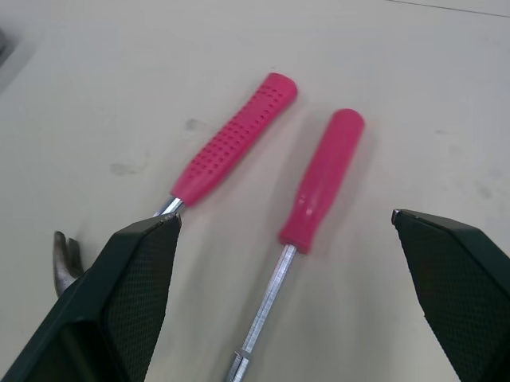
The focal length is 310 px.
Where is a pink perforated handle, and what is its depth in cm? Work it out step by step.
Pixel: (327, 170)
Opposite edges: (306, 172), (339, 186)
Size in the image = sqrt((339 - 306)**2 + (186 - 172)**2) = 36 px
Actual size ~ 1.8 cm
Distance = focal length * actual size / size in the image = 310 * 1.8 / 36 = 15.5 cm
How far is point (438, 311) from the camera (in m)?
0.077
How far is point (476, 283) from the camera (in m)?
0.063
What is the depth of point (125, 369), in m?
0.061
